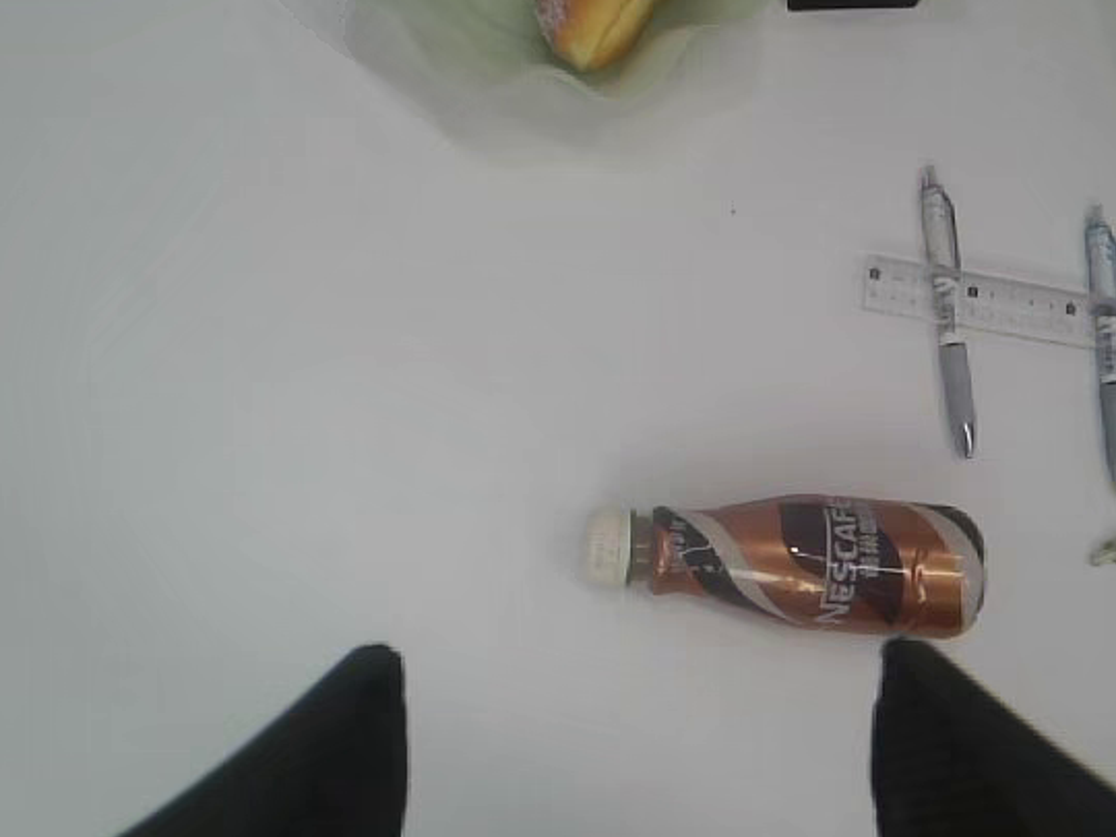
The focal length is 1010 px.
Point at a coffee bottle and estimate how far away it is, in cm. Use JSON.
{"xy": [796, 567], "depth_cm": 41.1}
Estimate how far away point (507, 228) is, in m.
0.481
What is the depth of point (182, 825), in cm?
8.0
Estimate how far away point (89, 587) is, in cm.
42.4
